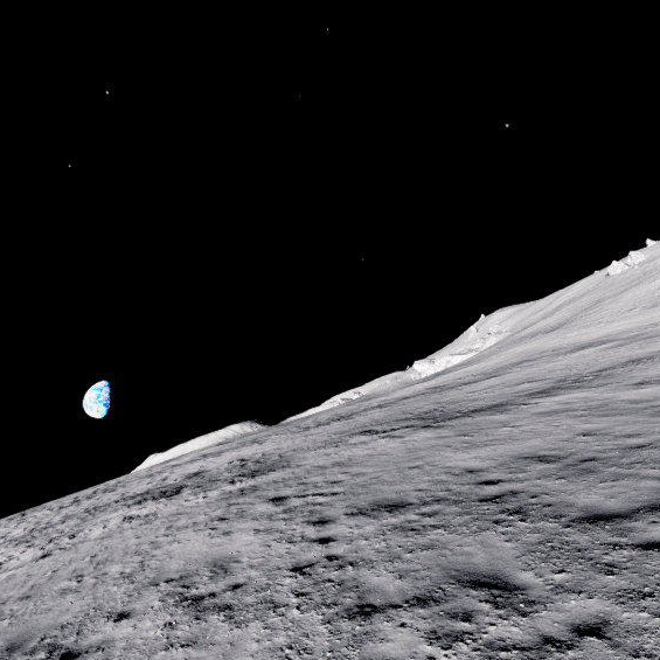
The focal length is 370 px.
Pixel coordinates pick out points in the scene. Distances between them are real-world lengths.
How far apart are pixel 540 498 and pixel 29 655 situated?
32.9 ft

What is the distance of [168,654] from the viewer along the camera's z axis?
5.77 m

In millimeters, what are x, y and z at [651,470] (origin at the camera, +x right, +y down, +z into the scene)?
(6389, 2789, 7554)

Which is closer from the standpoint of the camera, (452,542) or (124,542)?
(452,542)

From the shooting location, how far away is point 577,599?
458 cm

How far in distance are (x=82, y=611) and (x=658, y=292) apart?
195 ft

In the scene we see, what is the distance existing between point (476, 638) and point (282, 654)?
8.20 ft

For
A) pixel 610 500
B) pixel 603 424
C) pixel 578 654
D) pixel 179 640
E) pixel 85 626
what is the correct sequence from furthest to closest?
1. pixel 603 424
2. pixel 85 626
3. pixel 610 500
4. pixel 179 640
5. pixel 578 654

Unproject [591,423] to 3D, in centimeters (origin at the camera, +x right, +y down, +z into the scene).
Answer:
(824, 295, 1191)

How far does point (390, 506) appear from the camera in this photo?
30.4ft

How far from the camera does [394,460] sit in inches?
540

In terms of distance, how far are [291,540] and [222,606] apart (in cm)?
235

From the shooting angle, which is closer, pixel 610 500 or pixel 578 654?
pixel 578 654

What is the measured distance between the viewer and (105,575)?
33.9ft

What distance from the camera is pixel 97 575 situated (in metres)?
10.6

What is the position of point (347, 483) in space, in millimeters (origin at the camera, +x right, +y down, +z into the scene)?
(568, 4998, 12398)

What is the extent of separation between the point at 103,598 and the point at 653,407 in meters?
16.2

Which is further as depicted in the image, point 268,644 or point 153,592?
point 153,592

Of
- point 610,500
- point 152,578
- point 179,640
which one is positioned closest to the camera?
point 179,640

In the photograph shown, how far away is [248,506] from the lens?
13.1 metres

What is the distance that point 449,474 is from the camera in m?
10.5

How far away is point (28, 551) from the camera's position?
1889cm

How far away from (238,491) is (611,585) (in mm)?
14025
